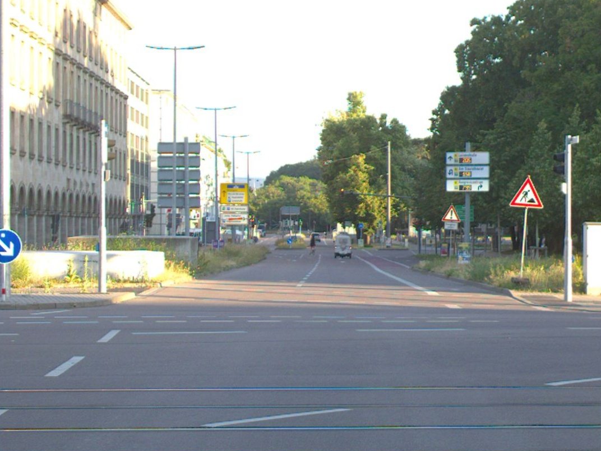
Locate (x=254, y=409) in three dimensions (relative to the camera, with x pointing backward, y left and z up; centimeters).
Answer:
(-1480, 35, -140)

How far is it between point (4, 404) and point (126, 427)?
2.09 metres

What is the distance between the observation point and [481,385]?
16770 millimetres

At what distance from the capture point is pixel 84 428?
43.1ft

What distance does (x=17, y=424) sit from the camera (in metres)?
13.6

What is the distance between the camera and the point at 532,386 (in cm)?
1645

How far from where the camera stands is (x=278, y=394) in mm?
15933

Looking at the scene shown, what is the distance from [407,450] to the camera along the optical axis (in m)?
12.0

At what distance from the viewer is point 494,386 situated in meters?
16.7

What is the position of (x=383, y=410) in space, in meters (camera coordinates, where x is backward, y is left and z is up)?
(-14.58, -0.63, -1.39)

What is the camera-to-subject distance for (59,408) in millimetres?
14785

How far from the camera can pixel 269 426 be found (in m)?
13.4

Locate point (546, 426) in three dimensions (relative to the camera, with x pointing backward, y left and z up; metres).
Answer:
(-13.35, -1.72, -1.39)

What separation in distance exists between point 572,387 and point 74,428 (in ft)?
16.8

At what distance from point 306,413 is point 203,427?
4.23ft

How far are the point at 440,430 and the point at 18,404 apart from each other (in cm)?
376
